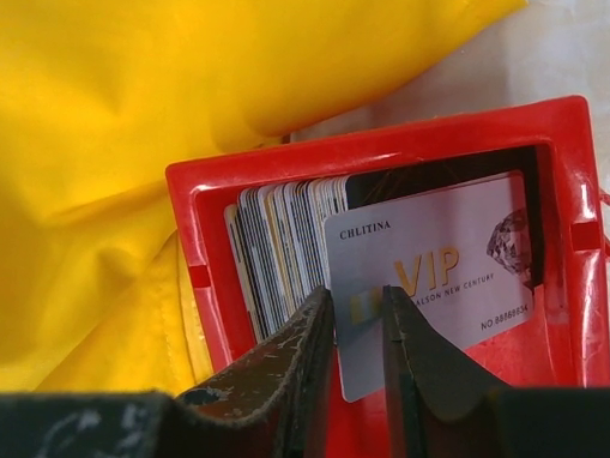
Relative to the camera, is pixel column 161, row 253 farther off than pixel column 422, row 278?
Yes
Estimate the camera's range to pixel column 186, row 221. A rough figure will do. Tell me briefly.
Somewhere near 16 cm.
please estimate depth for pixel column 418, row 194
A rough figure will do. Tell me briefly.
Roughly 14 cm from the viewpoint.
